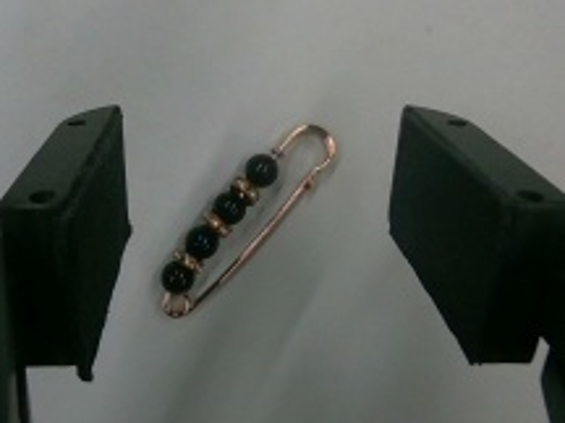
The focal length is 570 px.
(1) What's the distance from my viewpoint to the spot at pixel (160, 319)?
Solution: 13 cm
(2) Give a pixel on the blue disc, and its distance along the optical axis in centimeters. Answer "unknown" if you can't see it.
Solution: unknown
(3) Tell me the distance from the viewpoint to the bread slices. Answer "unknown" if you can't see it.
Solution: unknown
